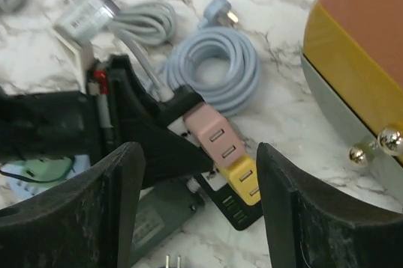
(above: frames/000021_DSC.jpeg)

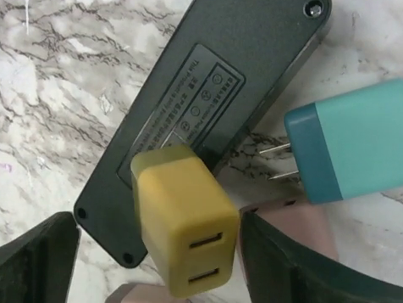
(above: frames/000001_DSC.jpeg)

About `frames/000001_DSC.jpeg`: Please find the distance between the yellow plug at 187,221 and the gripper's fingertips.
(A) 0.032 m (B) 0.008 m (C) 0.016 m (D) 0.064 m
A
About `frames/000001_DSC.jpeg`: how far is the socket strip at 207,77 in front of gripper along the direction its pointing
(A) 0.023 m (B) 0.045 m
B
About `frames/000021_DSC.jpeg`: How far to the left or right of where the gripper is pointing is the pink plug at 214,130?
0.009 m right
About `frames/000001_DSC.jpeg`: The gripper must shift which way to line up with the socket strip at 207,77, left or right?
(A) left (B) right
B
